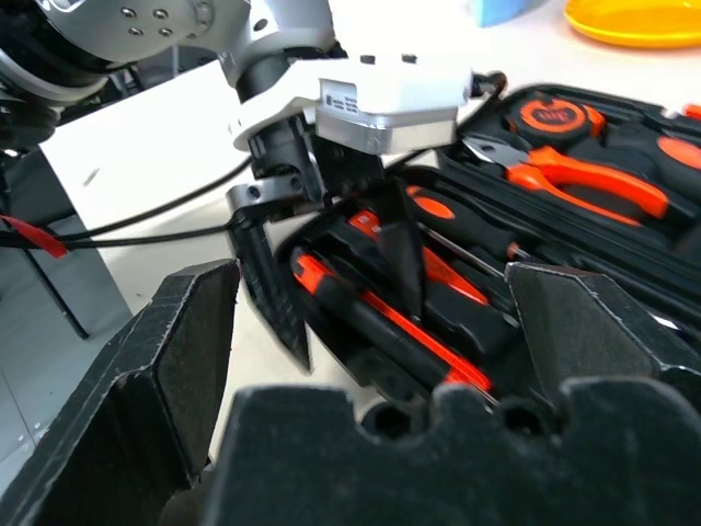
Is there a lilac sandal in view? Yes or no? No
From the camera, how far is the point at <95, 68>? Approx. 21.6 cm
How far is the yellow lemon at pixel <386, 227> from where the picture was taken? Not found
